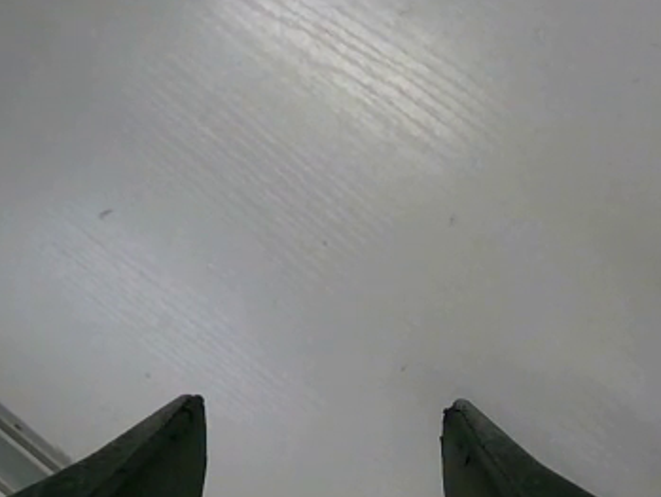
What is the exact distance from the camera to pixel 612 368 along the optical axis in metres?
0.28

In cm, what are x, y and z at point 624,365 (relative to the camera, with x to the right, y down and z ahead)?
(11.2, 4.5, 27.9)

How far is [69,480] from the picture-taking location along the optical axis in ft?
0.32

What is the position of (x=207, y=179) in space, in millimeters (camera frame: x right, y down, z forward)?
(-51, -28, 316)

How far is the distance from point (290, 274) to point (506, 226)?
89 millimetres

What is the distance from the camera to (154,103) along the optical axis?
1.050 ft

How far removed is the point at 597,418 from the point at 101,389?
0.22 meters

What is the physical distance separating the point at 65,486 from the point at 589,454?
0.24m

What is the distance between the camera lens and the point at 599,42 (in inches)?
10.80

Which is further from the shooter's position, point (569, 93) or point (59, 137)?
point (59, 137)

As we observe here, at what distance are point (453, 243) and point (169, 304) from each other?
0.412 feet

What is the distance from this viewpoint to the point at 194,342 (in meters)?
0.32

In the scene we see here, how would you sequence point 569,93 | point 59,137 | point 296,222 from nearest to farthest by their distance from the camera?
point 569,93 < point 296,222 < point 59,137

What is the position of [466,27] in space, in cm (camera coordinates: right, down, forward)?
(5.1, -8.2, 28.6)

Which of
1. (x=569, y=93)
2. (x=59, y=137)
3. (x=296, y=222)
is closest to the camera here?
(x=569, y=93)

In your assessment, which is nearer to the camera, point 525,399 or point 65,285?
point 525,399

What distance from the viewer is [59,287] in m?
0.34

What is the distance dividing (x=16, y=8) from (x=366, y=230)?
18.1cm

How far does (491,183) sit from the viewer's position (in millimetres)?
287

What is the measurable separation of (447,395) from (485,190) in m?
0.08

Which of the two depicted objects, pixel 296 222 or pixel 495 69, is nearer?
pixel 495 69

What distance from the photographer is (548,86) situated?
280 millimetres

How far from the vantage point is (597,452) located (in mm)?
283
